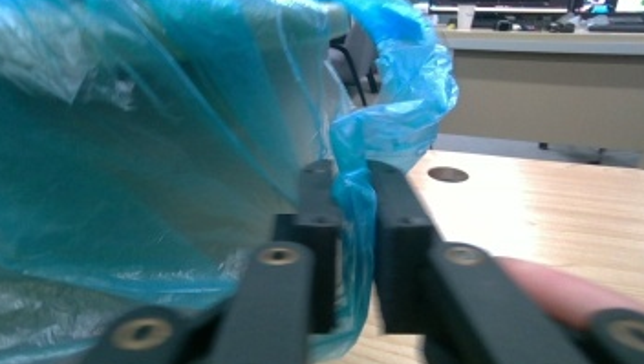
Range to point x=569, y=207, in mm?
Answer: 419 millimetres
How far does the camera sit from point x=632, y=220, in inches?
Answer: 15.6 inches
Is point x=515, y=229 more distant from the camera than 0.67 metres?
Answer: no
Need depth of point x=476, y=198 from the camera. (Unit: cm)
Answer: 43.9 centimetres
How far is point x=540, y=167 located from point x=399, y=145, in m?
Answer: 0.486 metres
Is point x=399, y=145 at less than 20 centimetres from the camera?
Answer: yes
